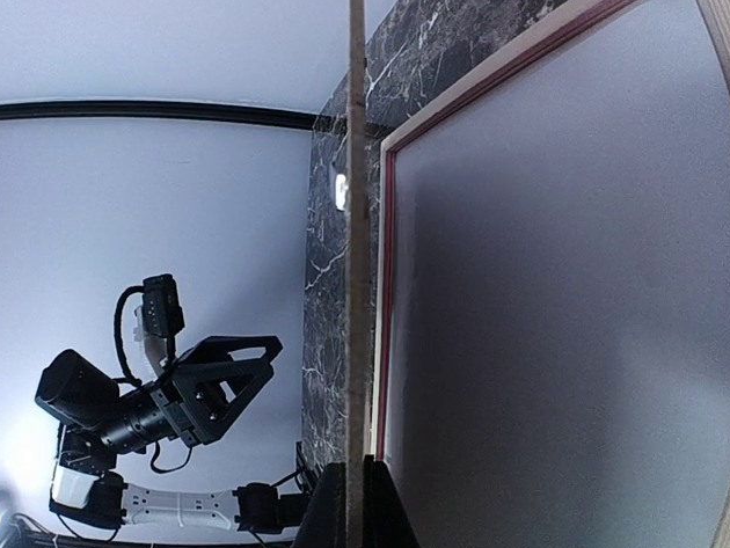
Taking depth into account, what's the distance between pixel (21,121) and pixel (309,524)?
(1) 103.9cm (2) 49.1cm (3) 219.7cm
1
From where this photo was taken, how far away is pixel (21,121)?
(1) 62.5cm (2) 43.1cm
1
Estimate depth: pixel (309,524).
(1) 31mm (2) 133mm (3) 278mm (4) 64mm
4
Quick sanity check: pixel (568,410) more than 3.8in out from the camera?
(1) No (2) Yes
2
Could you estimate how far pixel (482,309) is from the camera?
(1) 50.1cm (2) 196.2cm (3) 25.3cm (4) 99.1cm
3
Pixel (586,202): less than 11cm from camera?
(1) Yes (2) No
2
